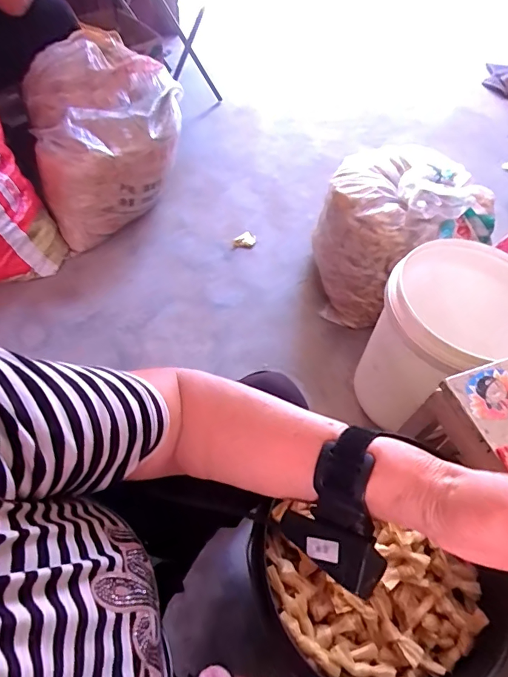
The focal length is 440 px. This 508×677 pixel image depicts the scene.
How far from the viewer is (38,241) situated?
3.718 feet

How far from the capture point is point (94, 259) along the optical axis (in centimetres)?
122.0

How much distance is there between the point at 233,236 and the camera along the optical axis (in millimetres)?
1287

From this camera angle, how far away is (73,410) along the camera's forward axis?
26.8 centimetres

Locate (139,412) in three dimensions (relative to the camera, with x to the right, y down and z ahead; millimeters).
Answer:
(-81, 52, 310)

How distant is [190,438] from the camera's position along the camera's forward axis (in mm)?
334

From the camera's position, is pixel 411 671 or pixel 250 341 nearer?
pixel 411 671

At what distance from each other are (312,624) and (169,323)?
763mm

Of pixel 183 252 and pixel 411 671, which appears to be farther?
pixel 183 252

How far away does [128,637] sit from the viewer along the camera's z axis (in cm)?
27.0

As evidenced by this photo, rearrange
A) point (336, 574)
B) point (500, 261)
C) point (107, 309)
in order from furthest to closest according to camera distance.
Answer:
point (107, 309)
point (500, 261)
point (336, 574)

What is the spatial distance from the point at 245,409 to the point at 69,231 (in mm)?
1058

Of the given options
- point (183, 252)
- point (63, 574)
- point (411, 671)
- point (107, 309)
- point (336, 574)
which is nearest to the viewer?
point (63, 574)

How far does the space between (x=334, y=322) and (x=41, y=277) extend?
78.0 cm

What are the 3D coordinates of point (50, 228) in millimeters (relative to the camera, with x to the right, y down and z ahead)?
(-535, -289, 1157)

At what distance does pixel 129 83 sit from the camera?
1.184m

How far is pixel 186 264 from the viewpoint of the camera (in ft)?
4.025

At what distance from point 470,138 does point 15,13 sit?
1.625 metres

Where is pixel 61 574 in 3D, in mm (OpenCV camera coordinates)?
(-105, 129, 240)

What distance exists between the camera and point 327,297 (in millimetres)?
1199

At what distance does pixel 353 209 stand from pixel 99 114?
0.683 metres

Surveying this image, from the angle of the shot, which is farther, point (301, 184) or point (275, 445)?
point (301, 184)

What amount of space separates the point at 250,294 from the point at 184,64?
1.008 metres
